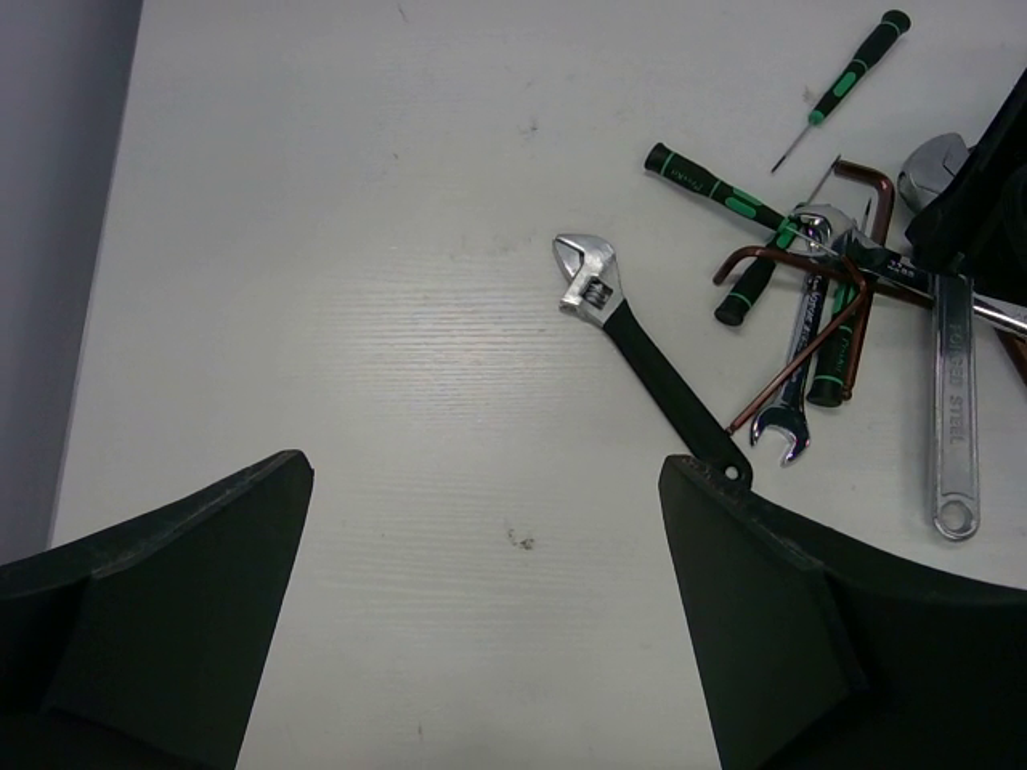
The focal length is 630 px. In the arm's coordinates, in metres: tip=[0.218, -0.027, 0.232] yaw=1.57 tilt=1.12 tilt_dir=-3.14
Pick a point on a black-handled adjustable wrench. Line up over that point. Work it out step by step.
Black-handled adjustable wrench: pixel (642, 353)
Where the gripper would land: (504, 513)
Offset right in the image ≈ 0.083 m
Offset up in the image ≈ 0.094 m
Image right, in the arm's axes = (cos(yaw), sin(yaw)) = (cos(1.57), sin(1.57)) = (0.001, 1.000)
Image up, in the arm's axes = (-sin(yaw), cos(yaw)) = (-1.000, 0.001)
Move = offset right × image right + offset up × image up = 0.083 × (0.001, 1.000) + 0.094 × (-1.000, 0.001) = (-0.094, 0.083) m
New position = tip + move = (0.218, -0.027) + (-0.094, 0.083) = (0.124, 0.056) m
Distance to move = √((-0.094)² + 0.083²) = 0.125 m
Lined up to begin with (within 0.02 m)? 0.125 ≥ 0.02, so no
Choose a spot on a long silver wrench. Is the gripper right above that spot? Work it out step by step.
Long silver wrench: pixel (952, 401)
Where the gripper would land: (504, 513)
Offset right in the image ≈ 0.269 m
Offset up in the image ≈ 0.065 m
Image right, in the arm's axes = (cos(yaw), sin(yaw)) = (cos(1.57), sin(1.57)) = (0.001, 1.000)
Image up, in the arm's axes = (-sin(yaw), cos(yaw)) = (-1.000, 0.001)
Move = offset right × image right + offset up × image up = 0.269 × (0.001, 1.000) + 0.065 × (-1.000, 0.001) = (-0.065, 0.269) m
New position = tip + move = (0.218, -0.027) + (-0.065, 0.269) = (0.153, 0.242) m
Distance to move = √((-0.065)² + 0.269²) = 0.277 m
Lined up (within 0.02 m)? 0.277 ≥ 0.02, so no
